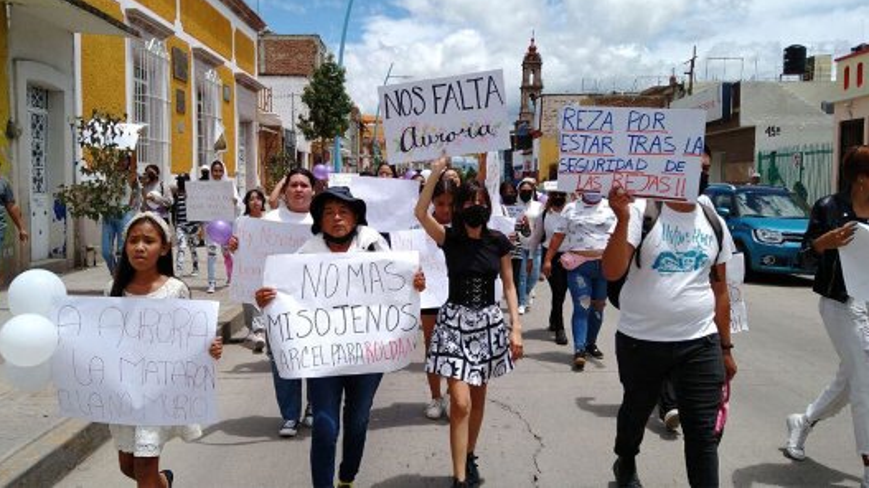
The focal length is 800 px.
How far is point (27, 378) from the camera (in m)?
3.328
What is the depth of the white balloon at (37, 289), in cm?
336.7
